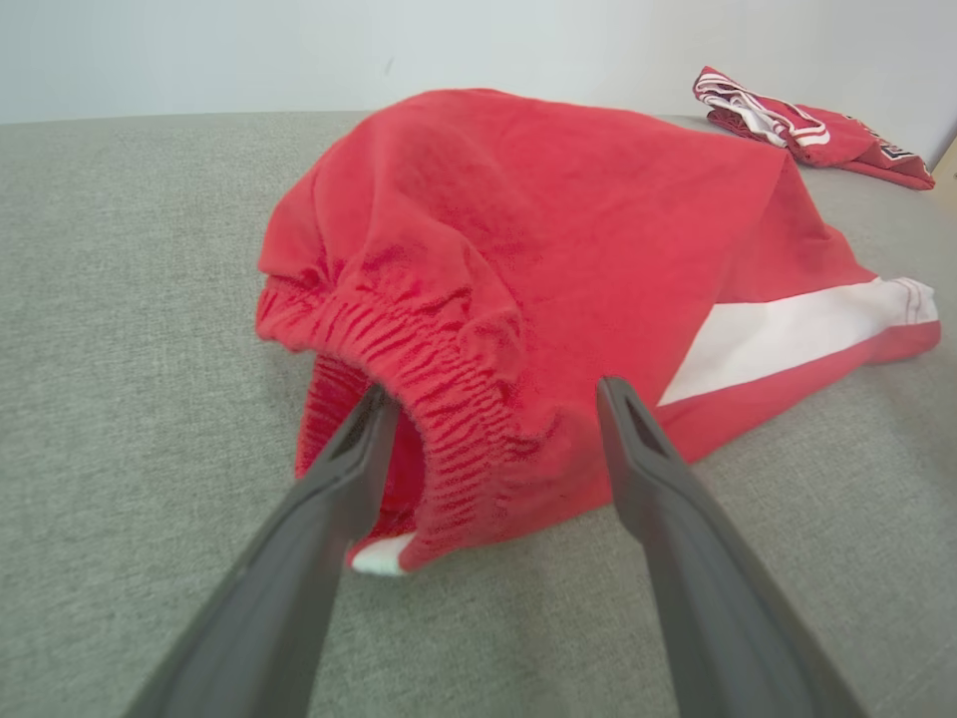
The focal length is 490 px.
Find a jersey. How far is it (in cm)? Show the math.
Position in the image: (810, 125)
Endpoints: (693, 92), (932, 178)
Size in pixels = sqrt((932 - 693)^2 + (178 - 92)^2) = 254 px
Real size ≈ 25.4 cm
Distance from the camera = focal length * real size / size in pixels = 490 * 25.4 / 254 = 49.0 cm
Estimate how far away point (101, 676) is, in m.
0.107
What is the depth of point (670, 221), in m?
0.202
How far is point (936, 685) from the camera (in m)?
0.142
